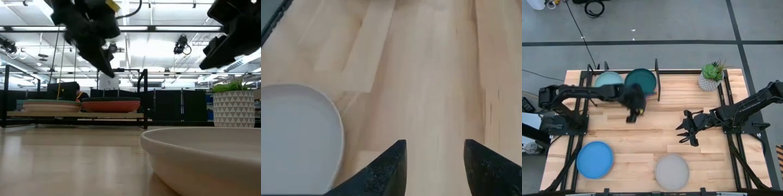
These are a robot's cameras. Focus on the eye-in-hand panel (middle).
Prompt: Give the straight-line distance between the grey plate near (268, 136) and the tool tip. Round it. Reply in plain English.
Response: 23 cm from the fingertips.

